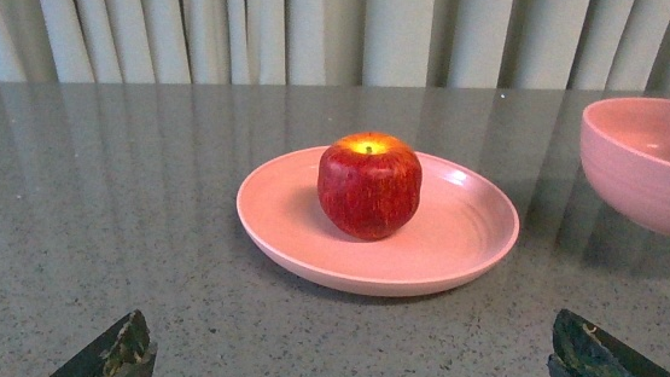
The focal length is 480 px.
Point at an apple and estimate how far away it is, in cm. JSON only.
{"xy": [370, 172], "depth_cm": 30.1}
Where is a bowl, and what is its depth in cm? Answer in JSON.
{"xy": [633, 137], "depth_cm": 36.3}
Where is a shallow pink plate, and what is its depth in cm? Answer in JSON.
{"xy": [461, 232], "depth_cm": 34.8}
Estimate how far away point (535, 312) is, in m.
0.283
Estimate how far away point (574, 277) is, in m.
0.315
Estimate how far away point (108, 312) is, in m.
0.277
